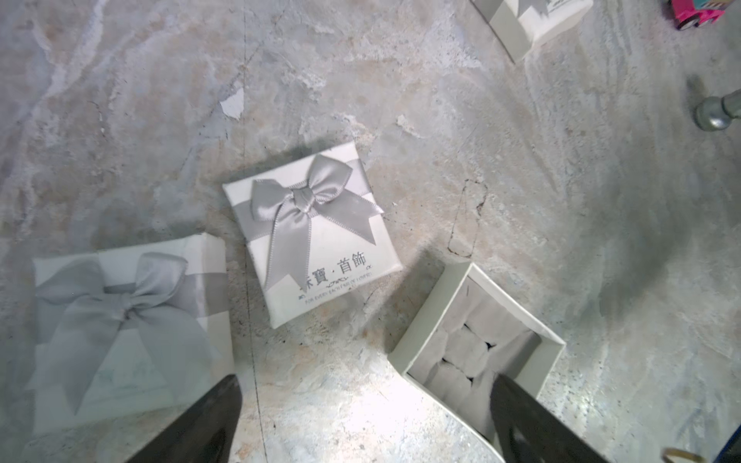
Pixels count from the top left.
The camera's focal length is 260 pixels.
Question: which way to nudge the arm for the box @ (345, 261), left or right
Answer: Left

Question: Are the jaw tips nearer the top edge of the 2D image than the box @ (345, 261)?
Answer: No

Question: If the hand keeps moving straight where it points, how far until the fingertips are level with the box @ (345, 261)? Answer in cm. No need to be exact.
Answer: 5 cm

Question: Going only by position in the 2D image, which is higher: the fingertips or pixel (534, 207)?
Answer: Pixel (534, 207)

